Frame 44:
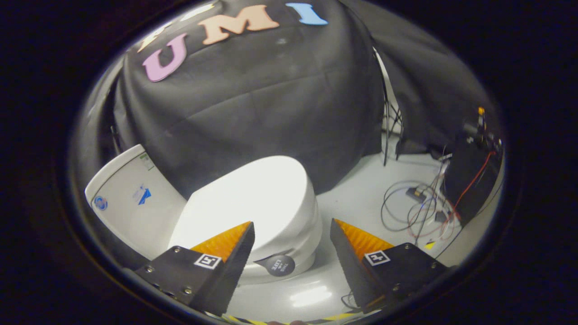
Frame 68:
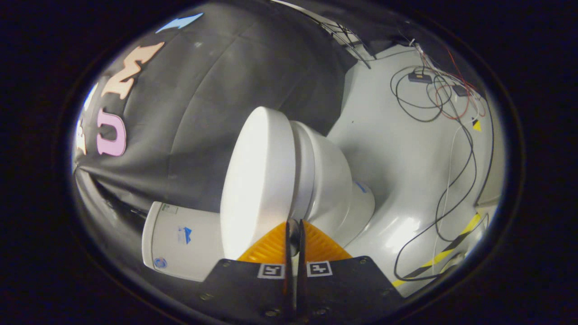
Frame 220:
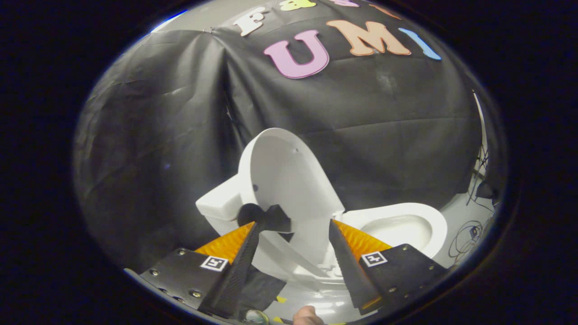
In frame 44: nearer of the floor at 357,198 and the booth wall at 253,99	booth wall
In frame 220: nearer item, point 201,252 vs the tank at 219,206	point 201,252
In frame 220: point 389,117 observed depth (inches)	21.1
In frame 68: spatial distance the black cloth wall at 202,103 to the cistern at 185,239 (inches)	23.9
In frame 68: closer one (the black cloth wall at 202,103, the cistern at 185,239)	cistern
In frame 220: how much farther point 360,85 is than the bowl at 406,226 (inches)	6.5
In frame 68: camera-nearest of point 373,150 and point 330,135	point 373,150
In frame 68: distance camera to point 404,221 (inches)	12.5
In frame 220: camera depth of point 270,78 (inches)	25.4
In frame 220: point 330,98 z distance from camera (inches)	23.8
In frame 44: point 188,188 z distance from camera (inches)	27.7
